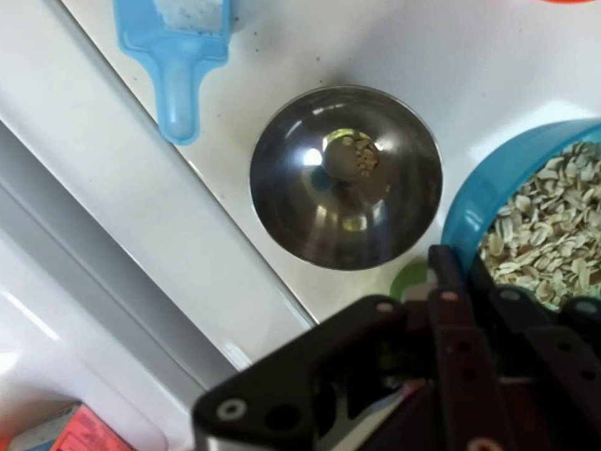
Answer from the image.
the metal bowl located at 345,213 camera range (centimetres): 33.5
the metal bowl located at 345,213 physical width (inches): 4.6
